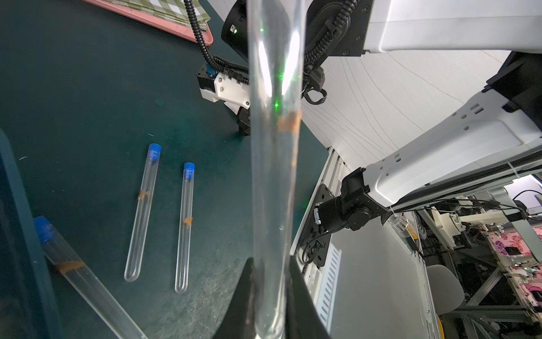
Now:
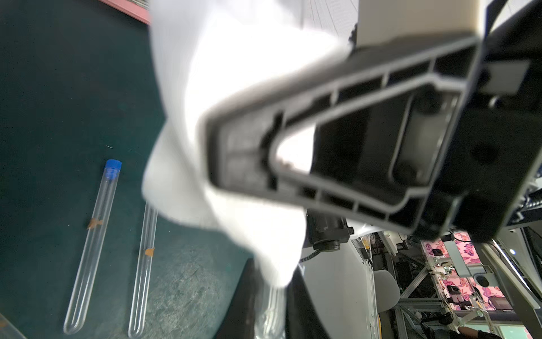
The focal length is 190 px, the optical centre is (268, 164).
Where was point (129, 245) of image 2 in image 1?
[171, 215]
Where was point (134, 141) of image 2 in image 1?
[170, 130]
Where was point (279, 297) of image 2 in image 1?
moved
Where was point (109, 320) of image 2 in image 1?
[159, 276]
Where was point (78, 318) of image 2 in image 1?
[134, 270]
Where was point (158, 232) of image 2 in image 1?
[195, 206]
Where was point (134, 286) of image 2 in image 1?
[177, 249]
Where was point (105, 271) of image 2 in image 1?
[153, 235]
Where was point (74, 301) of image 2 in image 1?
[131, 256]
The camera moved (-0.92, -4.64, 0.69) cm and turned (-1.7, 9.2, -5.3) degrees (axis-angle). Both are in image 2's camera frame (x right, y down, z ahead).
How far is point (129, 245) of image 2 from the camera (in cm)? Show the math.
Same point in image 1: (171, 215)
Lens distortion: small
Without the rotation = (171, 215) rotated by (1.7, -9.2, 5.3) degrees = (125, 203)
Shift in y = 203 − 245 = -42 px
Pixels from centre = 203 − 164 = 39 px
Depth = (focal length × move down − pixels from centre × move ahead) ÷ shift = (190 × (-4.64) − 39 × 0.69) ÷ (-42) = (-881.6 − 26.91) ÷ (-42) = -908.51 ÷ (-42) = 21.6 cm
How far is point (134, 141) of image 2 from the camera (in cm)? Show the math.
Same point in image 1: (170, 130)
Lens distortion: small
Without the rotation = (170, 130) rotated by (1.7, -9.2, 5.3) degrees = (131, 109)
Shift in y = 109 − 141 = -32 px
Pixels from centre = 109 − 164 = -55 px
Depth = (focal length × move down − pixels from centre × move ahead) ÷ shift = (190 × (-4.64) − (-55) × 0.69) ÷ (-32) = (-881.6 − (-37.95)) ÷ (-32) = -843.65 ÷ (-32) = 26.4 cm
